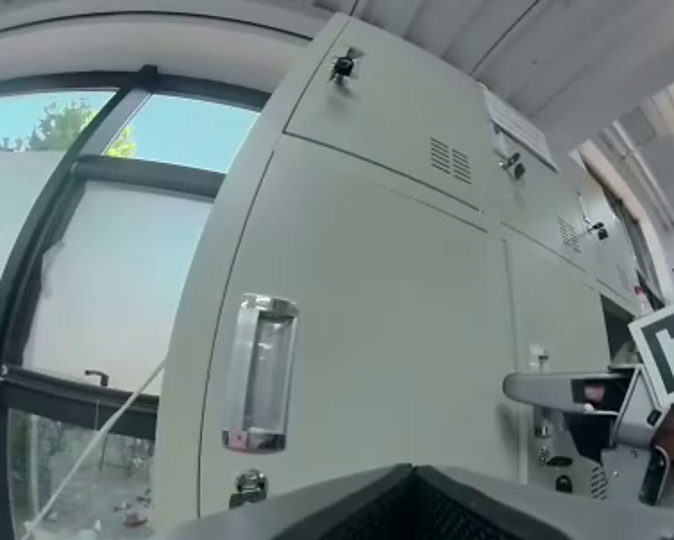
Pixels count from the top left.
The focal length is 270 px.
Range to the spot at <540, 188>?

16.8 in

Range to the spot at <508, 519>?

1.6 in

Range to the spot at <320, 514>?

2.3 in

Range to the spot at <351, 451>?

6.6 in

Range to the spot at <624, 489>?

2.9 in

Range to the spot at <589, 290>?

14.0 in

